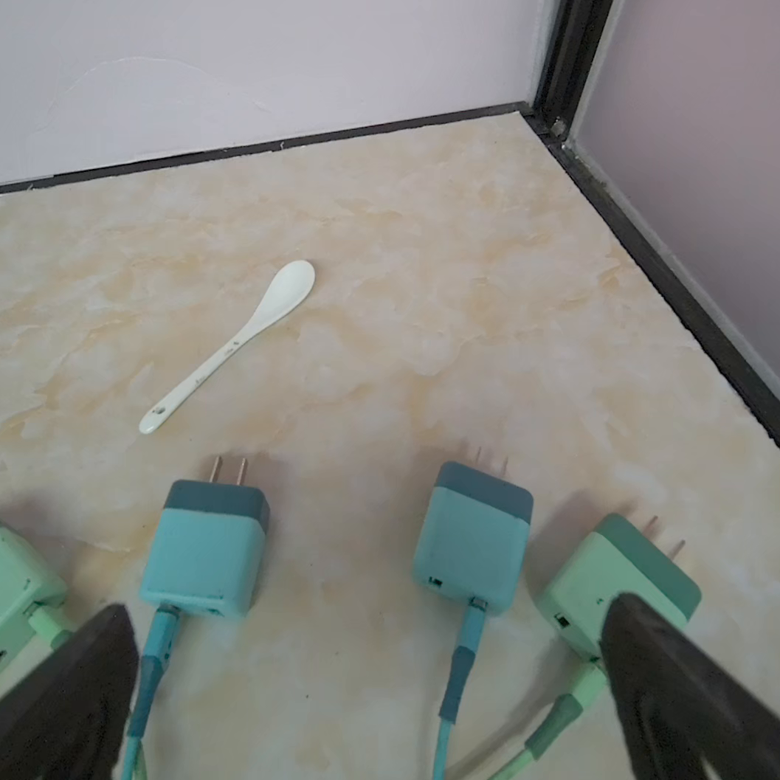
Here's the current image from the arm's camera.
**Question:** Suppose the picture is mirrored top-to-bottom. Is the two-tone blue plug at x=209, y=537 then to the left or right of the blue adapter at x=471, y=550?
**Answer:** left

**Question:** Going sideways from the left border of the picture to the blue adapter, would the path cross the two-tone blue plug's horizontal position?
**Answer:** yes

